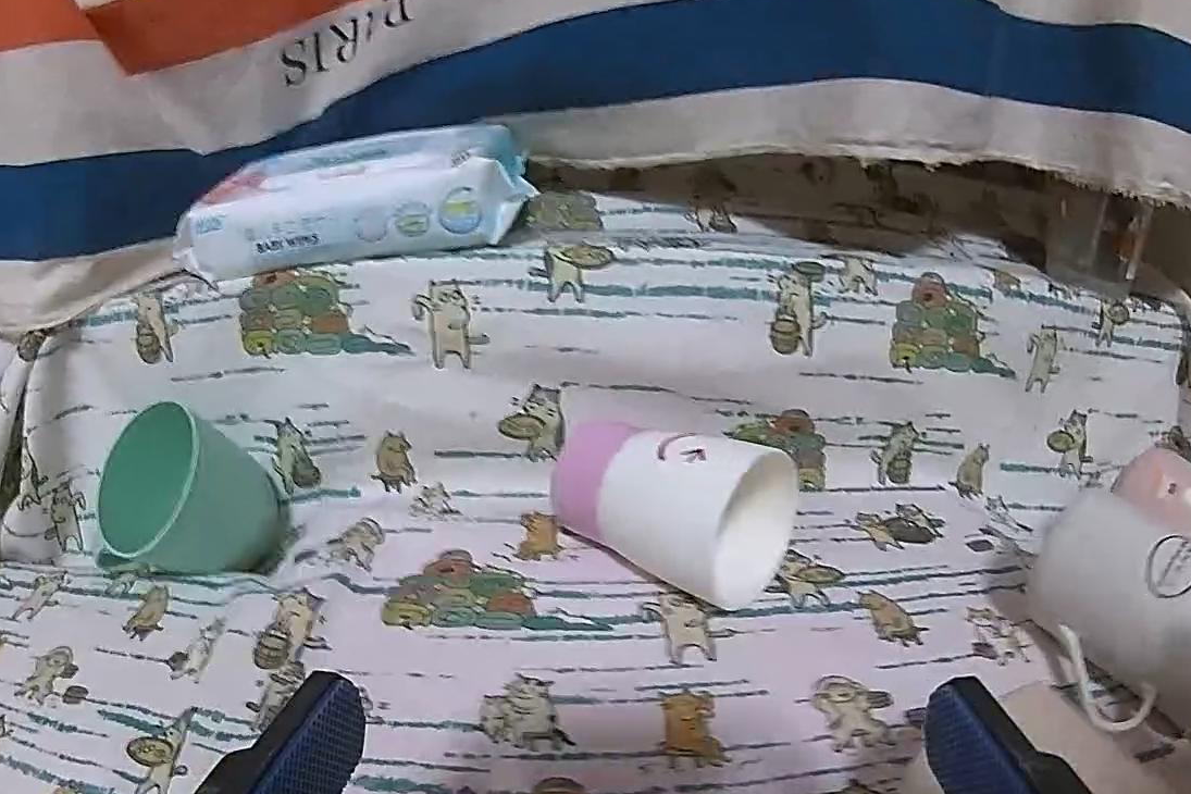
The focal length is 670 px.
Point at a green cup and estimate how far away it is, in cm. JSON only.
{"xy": [186, 501], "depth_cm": 28.1}
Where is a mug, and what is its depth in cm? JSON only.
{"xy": [1134, 595], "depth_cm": 22.6}
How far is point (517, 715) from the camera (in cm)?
25.1
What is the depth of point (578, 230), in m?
0.42
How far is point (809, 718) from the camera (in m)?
0.25
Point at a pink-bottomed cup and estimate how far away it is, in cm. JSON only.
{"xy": [699, 511], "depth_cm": 28.1}
